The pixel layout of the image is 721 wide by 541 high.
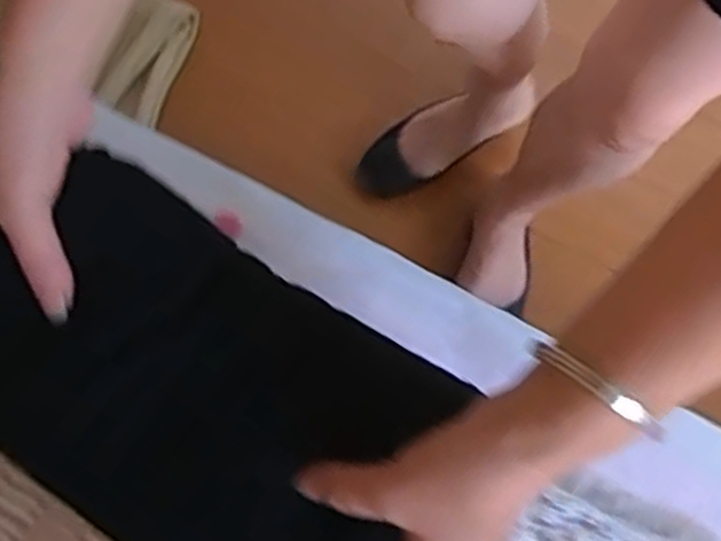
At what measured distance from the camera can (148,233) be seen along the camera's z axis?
0.434 metres

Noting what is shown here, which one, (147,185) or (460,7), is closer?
(147,185)

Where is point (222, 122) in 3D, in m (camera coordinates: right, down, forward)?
(-0.137, -0.147, 0.861)

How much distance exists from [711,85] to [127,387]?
431 mm

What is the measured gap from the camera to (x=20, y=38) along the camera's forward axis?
37.7cm

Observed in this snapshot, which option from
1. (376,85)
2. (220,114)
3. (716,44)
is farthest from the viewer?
(376,85)

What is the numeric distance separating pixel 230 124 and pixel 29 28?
49.3cm

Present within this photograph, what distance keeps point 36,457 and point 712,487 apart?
350 mm

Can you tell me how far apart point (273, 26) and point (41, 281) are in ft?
1.621

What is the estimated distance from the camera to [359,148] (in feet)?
3.368

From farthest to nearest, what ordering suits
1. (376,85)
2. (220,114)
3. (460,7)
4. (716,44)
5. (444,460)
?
(376,85)
(220,114)
(460,7)
(716,44)
(444,460)

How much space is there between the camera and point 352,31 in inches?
35.20

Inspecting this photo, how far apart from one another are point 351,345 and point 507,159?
671 millimetres

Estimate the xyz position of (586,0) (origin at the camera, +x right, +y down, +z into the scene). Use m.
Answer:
(0.191, -0.229, 0.746)

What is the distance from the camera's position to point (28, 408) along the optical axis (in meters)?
0.415

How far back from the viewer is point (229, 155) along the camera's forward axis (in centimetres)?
88.5

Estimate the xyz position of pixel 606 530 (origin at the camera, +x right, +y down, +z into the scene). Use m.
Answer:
(0.125, 0.133, 0.441)

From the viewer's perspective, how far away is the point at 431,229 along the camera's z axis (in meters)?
1.019

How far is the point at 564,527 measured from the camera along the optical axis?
438mm

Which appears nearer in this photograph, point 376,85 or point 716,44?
point 716,44

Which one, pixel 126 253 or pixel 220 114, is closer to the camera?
pixel 126 253

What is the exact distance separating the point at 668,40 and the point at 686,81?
31 millimetres

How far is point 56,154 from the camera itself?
15.85 inches
